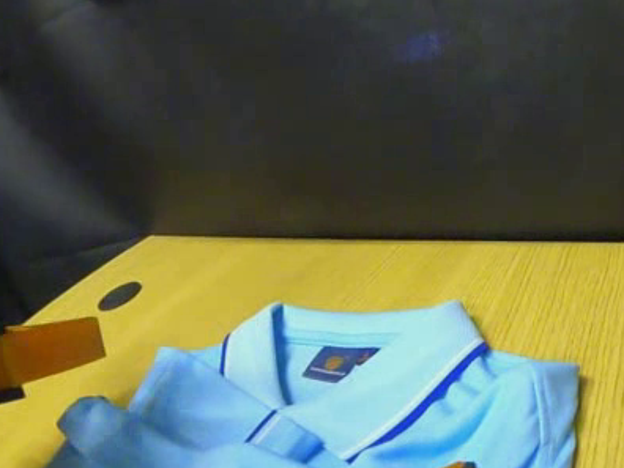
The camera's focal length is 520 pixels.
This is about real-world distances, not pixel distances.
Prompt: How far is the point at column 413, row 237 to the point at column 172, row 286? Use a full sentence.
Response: The point at column 413, row 237 and the point at column 172, row 286 sit about 26.7 cm from each other.

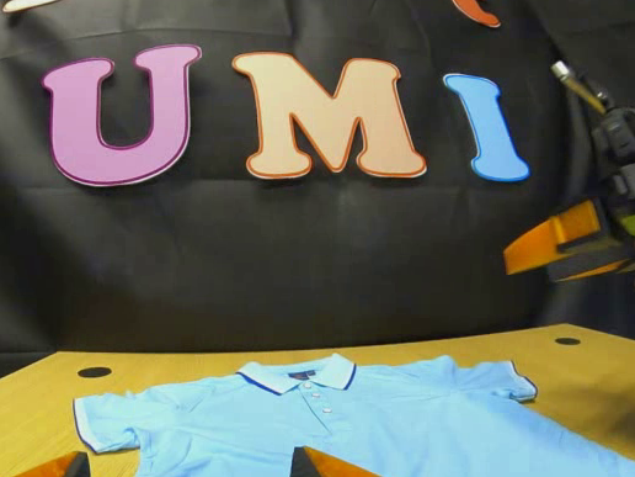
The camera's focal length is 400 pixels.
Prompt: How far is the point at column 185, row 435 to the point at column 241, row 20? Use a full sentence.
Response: The point at column 185, row 435 and the point at column 241, row 20 sit about 80.4 cm from each other.

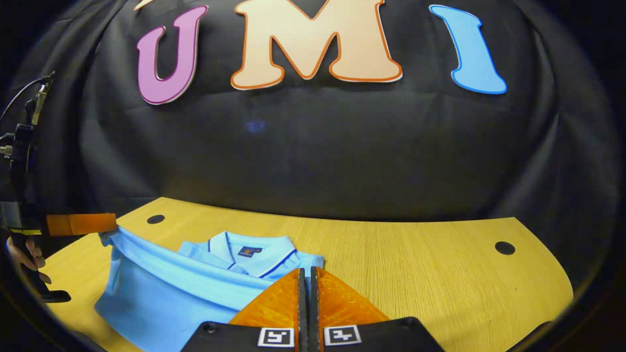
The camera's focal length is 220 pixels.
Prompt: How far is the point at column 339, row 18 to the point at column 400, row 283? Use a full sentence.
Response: The point at column 339, row 18 and the point at column 400, row 283 sit about 58.7 cm from each other.

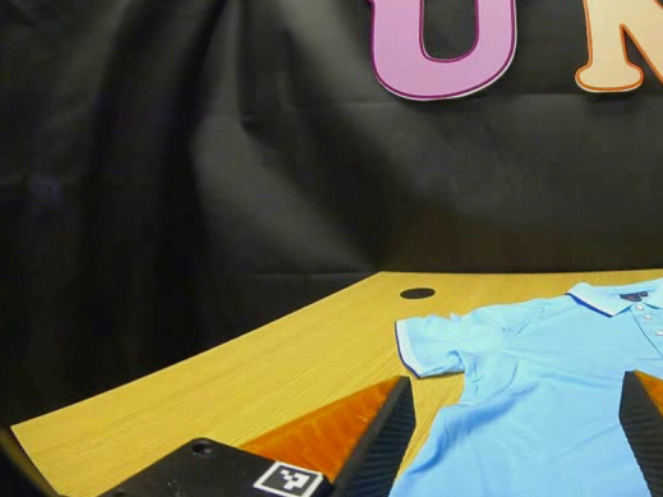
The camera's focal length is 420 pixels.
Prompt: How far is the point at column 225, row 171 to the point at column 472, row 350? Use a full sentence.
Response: The point at column 225, row 171 and the point at column 472, row 350 sit about 69.8 cm from each other.

